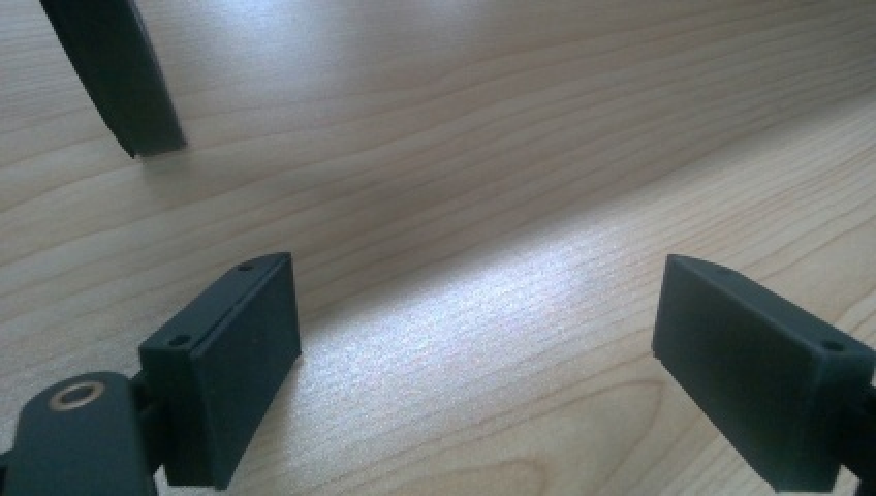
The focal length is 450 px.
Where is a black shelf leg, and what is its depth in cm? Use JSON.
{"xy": [114, 71], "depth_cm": 10.1}
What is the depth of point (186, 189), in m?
0.122
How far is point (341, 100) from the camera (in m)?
0.152
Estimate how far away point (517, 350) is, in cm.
11.3
